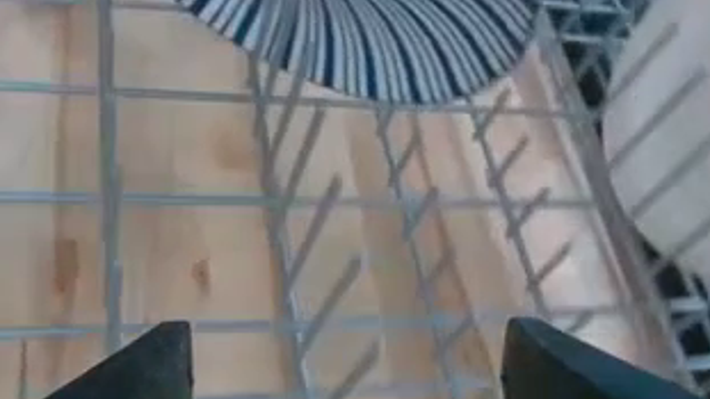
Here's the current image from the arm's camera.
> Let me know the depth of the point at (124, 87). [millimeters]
Around 421 mm.
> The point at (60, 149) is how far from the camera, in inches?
Around 15.1 in.
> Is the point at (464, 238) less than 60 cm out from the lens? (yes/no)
Yes.
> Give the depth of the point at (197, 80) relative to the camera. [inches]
Around 17.3 in.
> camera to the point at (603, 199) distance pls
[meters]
Around 0.471 m.
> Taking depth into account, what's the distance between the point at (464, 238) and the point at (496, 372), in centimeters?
Around 8.2 cm.
